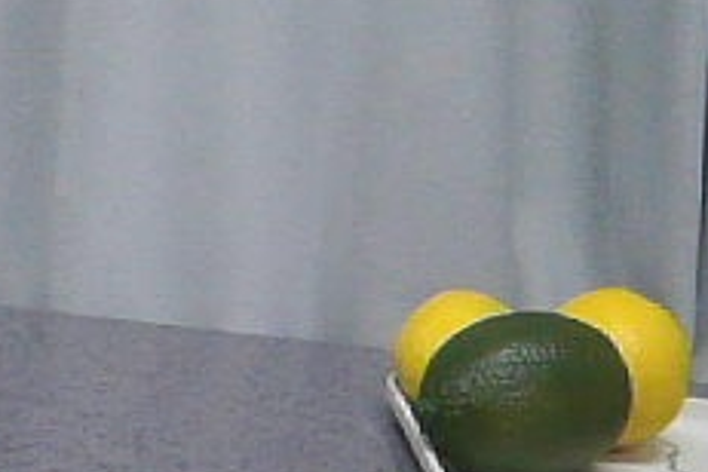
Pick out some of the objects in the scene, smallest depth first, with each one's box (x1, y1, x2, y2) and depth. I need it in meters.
yellow lemon: [558, 288, 693, 447], 0.610 m
yellow lemon: [392, 288, 512, 402], 0.635 m

